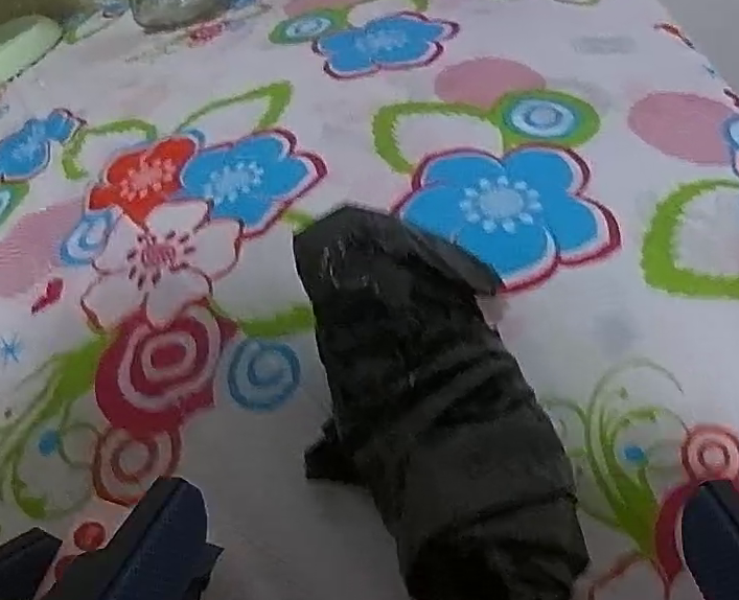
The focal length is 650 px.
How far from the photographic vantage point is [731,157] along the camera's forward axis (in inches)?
8.99

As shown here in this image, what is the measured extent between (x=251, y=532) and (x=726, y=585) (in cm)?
11.0

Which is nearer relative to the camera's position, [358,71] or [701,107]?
[701,107]

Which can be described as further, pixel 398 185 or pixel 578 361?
pixel 398 185

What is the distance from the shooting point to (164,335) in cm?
20.7

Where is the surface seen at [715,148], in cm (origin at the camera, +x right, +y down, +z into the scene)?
(14.1, -6.4, 23.4)

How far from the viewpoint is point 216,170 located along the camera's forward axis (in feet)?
0.901

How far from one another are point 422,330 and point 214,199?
141 millimetres

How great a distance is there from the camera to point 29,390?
0.200 meters

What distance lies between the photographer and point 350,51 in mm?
345

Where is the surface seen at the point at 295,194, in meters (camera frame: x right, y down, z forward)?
(-0.030, -0.041, 0.251)

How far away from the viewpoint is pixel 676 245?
0.646 ft

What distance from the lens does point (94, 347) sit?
209 millimetres

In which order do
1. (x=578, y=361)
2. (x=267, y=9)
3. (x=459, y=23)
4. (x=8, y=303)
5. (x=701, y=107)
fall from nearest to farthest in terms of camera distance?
(x=578, y=361)
(x=8, y=303)
(x=701, y=107)
(x=459, y=23)
(x=267, y=9)

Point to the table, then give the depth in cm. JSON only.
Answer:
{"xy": [308, 89], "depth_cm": 31.8}

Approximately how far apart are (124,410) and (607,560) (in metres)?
0.143

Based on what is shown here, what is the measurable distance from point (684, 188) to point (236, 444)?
0.180 meters

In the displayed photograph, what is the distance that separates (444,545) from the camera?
11.2cm
